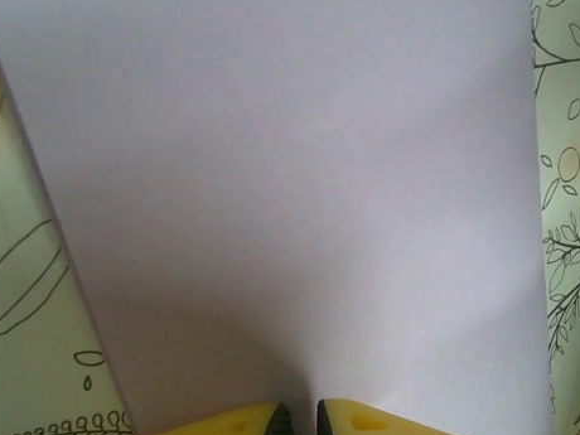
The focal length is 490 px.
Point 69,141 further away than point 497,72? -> nope
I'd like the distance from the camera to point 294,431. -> about 3.7in
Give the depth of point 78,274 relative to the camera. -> about 2.8in
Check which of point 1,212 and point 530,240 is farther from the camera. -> point 530,240
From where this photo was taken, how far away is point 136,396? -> about 3.0in
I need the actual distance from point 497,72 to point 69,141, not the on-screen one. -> about 3.5in
